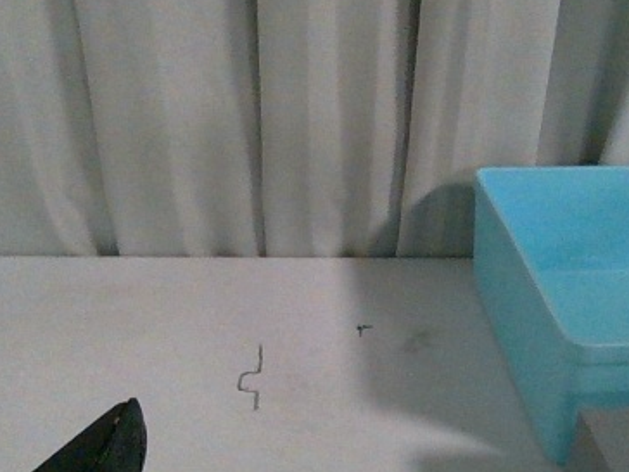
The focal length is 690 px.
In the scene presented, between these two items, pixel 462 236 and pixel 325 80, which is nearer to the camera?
pixel 325 80

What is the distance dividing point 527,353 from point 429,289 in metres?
0.15

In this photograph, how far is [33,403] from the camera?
1.560ft

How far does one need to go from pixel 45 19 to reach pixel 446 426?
1.345ft

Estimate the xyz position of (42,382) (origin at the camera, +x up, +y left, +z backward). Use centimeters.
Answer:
(-10.4, 19.3, -49.4)

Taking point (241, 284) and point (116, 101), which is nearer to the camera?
point (116, 101)

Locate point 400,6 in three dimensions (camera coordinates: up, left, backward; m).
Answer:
(0.168, -0.063, -0.509)

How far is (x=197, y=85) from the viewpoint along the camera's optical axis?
1.776 ft

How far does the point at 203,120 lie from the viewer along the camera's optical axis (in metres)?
0.56

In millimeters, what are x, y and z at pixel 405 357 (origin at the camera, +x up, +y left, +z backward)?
(-90, -68, -510)

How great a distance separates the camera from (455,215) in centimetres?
60.4

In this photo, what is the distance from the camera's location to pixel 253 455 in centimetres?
43.1

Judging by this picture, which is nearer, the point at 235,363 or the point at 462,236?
the point at 235,363

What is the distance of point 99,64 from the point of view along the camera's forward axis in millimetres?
529

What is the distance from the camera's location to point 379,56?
1.729 feet

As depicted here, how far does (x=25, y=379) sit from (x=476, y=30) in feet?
1.34

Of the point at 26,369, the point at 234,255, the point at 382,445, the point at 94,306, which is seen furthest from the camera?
the point at 234,255

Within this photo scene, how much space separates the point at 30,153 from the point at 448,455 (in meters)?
0.40

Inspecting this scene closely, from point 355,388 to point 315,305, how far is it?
10.3 cm

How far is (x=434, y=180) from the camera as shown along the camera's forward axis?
1.912 feet

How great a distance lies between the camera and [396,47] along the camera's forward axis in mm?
524

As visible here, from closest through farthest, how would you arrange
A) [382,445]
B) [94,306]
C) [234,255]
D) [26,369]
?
[382,445], [26,369], [94,306], [234,255]

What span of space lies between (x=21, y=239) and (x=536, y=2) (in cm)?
47.1
